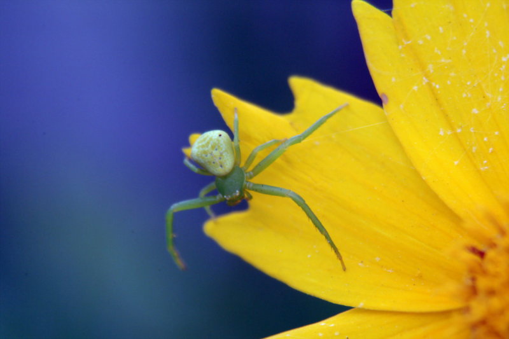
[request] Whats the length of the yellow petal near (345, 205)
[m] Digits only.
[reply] 0.022
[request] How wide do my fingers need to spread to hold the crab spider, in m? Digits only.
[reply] 0.014
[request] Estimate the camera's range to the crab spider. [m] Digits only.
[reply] 0.065
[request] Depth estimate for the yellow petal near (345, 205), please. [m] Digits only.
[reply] 0.058
